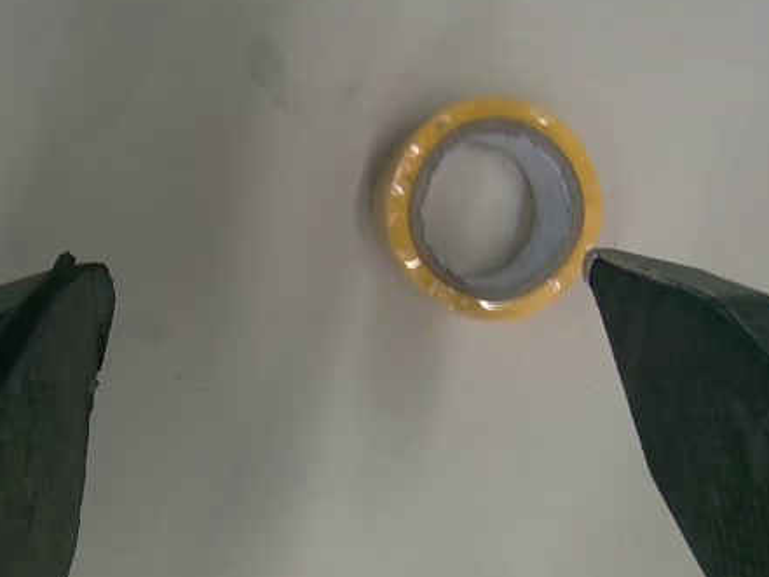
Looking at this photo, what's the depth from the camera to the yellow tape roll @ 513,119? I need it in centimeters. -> 13.8cm
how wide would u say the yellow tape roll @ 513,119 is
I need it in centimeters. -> 4.5cm
